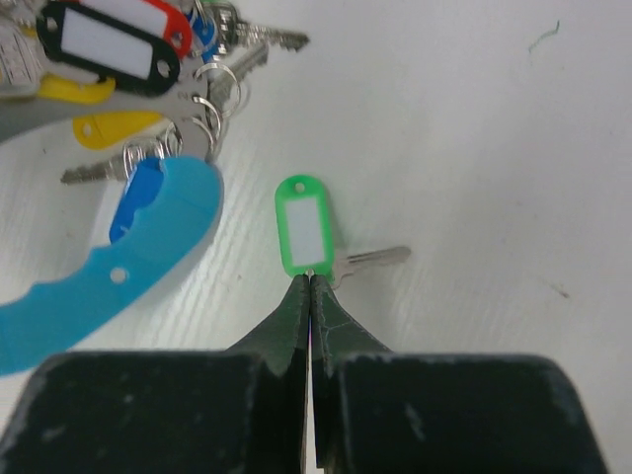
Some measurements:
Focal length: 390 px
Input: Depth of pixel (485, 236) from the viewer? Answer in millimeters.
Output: around 168 millimeters
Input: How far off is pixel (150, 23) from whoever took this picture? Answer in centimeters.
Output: around 15.0 centimeters
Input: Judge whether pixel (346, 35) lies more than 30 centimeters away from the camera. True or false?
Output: false
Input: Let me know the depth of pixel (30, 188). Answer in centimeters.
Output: around 18.2 centimeters
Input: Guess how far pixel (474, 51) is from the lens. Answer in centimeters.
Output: around 16.6 centimeters
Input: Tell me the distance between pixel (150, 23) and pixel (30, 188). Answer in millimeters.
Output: around 99 millimeters
